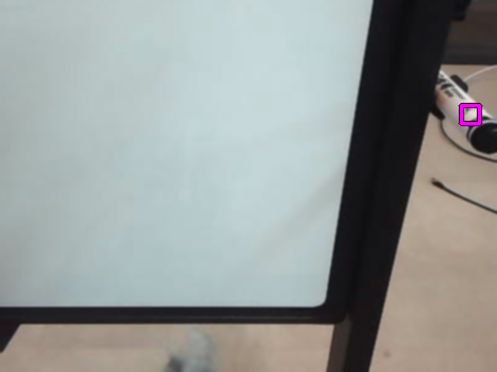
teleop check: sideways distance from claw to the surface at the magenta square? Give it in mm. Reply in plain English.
Looks like 114 millimeters to the right.

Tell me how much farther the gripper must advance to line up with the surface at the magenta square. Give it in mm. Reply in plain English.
173 millimeters.

